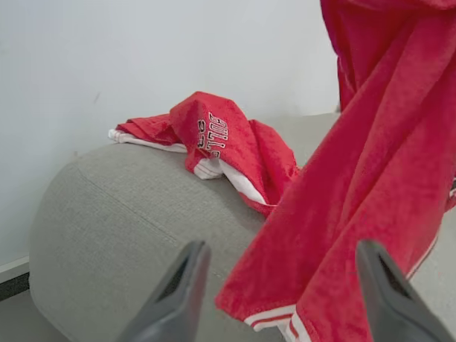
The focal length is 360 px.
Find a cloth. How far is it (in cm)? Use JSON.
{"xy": [233, 147], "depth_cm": 44.4}
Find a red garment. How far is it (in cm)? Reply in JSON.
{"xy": [422, 13], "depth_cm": 20.8}
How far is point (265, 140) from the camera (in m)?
0.464
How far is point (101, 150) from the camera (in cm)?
48.3
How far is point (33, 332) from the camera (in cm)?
59.1
